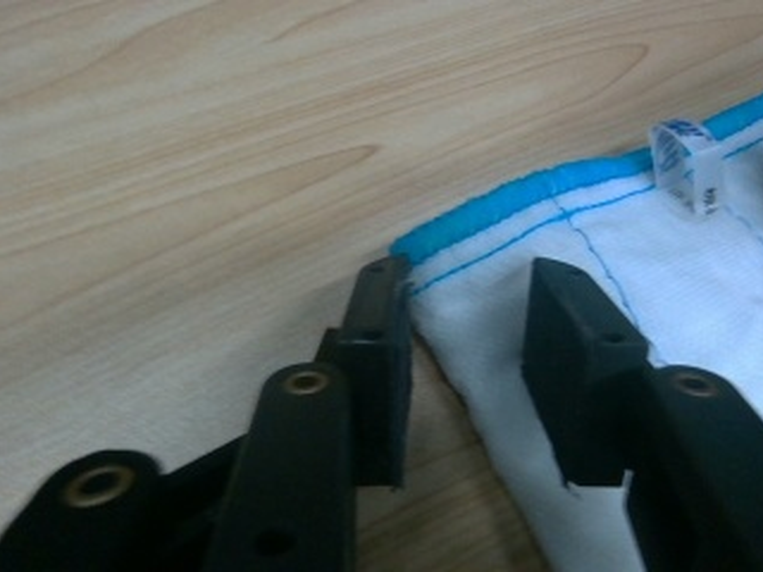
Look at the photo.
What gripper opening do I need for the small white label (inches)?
Around 0.5 inches across.
